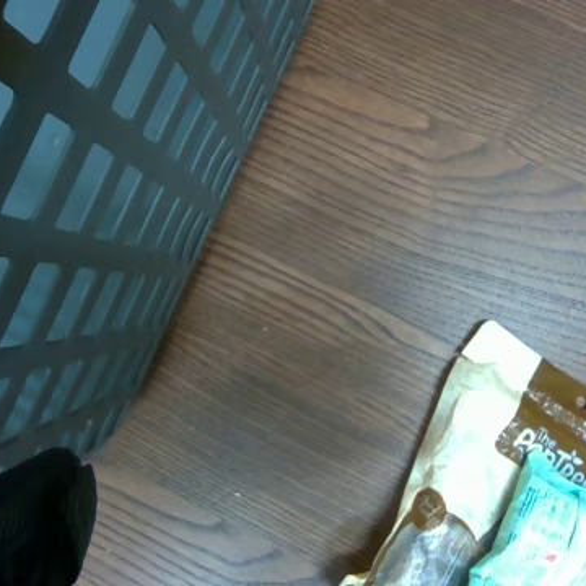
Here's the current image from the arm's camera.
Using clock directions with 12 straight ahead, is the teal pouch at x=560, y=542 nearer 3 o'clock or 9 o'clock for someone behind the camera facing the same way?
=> 3 o'clock
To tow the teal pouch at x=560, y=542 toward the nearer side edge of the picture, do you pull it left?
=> no
